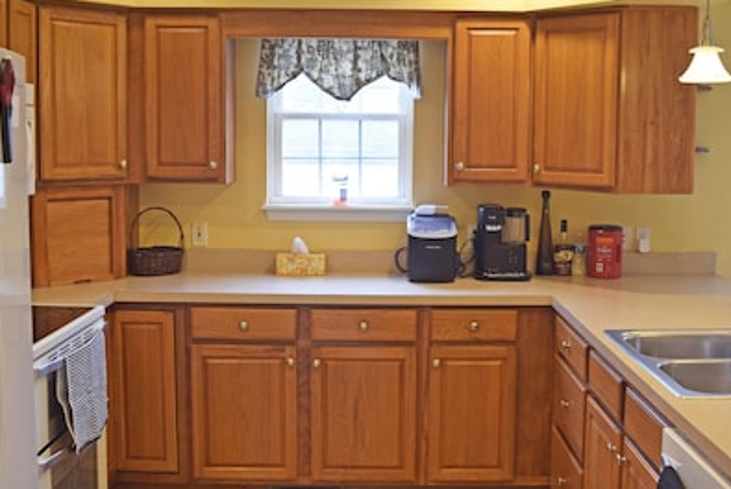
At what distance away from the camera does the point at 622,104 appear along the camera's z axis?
353 cm

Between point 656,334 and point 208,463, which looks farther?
point 208,463

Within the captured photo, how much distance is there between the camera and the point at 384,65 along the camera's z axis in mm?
3989

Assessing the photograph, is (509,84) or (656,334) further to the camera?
(509,84)

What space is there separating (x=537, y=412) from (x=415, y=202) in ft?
3.71

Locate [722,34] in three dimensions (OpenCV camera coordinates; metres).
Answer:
(1.59, -0.93, 3.90)

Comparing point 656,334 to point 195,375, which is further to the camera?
point 195,375

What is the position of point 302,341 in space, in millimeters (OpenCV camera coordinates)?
(-251, 389, 3557)

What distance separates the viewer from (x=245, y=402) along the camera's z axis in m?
3.60

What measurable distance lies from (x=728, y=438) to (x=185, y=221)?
112 inches

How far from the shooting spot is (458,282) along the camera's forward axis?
3.79m

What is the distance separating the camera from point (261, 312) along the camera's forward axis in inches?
140

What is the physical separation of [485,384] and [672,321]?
0.86 metres

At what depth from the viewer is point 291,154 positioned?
417 cm

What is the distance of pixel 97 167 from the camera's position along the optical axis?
12.1 ft

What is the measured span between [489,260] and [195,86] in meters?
1.46

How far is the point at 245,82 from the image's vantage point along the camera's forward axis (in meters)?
4.06

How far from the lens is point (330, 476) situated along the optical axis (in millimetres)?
3619

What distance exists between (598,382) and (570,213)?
139 centimetres

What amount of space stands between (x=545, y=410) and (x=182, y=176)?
1810 millimetres

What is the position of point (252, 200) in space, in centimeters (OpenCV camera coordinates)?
(-52, -20, 414)
